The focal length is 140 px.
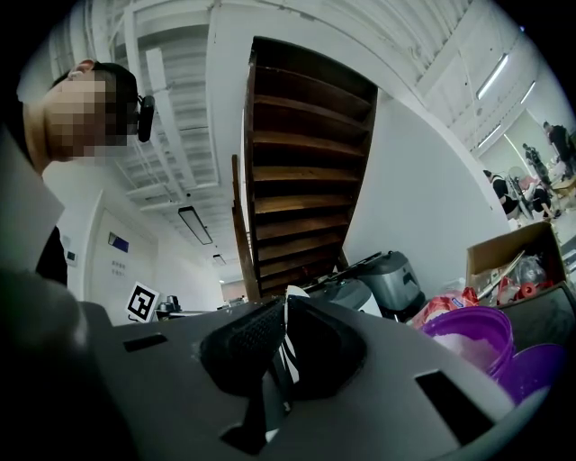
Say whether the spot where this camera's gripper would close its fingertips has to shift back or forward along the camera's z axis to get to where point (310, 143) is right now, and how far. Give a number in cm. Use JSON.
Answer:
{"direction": "forward", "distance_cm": 89.5}

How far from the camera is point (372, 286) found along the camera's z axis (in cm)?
89.4

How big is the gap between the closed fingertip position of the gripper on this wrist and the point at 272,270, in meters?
1.59

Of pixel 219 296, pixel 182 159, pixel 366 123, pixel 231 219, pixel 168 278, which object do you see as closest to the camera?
pixel 182 159

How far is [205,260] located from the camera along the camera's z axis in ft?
12.72

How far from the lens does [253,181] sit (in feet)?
3.22

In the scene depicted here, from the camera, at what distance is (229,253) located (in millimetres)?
4278

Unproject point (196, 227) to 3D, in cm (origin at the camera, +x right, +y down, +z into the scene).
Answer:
(-138.3, -4.0, 187.1)

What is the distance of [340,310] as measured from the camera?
7.6cm

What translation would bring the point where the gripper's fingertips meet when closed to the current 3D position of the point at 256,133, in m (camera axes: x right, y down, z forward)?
(-0.211, -0.765, 0.763)

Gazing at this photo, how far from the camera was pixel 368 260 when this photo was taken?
42.06 inches

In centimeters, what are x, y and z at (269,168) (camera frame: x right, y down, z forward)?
(-13.8, -50.2, 105.3)

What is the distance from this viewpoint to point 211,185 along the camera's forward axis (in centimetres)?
137.4

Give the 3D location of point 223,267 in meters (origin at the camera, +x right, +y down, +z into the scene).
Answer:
(-2.211, 1.339, 4.444)

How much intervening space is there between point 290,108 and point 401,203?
124.7 centimetres

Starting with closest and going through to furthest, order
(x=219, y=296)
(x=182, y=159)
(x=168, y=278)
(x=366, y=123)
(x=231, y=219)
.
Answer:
(x=182, y=159), (x=366, y=123), (x=168, y=278), (x=231, y=219), (x=219, y=296)

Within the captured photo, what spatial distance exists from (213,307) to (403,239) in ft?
15.17

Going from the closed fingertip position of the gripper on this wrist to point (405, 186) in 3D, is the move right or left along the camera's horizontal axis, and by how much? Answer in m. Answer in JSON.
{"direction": "right", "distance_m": 1.090}

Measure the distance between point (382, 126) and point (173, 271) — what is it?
11.303ft

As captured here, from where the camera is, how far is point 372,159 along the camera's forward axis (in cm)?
120.2

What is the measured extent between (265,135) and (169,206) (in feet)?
4.68

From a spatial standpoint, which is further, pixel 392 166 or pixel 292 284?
pixel 292 284

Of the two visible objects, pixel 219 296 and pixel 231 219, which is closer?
pixel 231 219

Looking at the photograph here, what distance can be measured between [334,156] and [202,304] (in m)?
3.81

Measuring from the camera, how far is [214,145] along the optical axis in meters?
0.98

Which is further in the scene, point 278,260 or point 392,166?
point 278,260

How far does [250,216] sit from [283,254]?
24.07 inches
